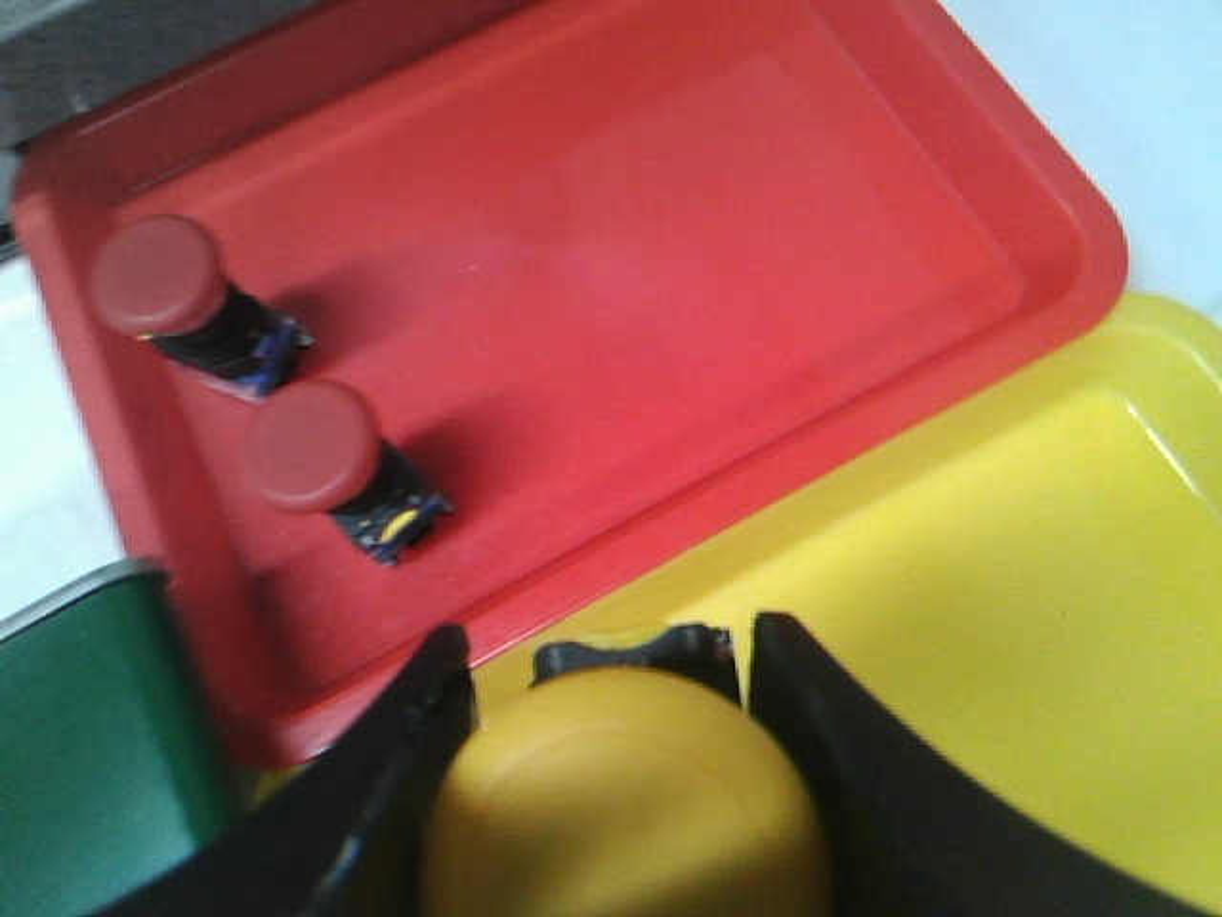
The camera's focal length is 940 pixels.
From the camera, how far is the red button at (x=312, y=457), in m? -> Roughly 0.252 m from the viewpoint.
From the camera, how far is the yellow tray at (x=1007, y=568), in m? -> Roughly 0.300 m from the viewpoint.
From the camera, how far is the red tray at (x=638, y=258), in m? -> Roughly 0.350 m from the viewpoint.
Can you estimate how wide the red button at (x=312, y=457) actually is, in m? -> My estimate is 0.036 m.
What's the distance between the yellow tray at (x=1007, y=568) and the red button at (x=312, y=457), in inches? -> Estimated: 8.4 in.
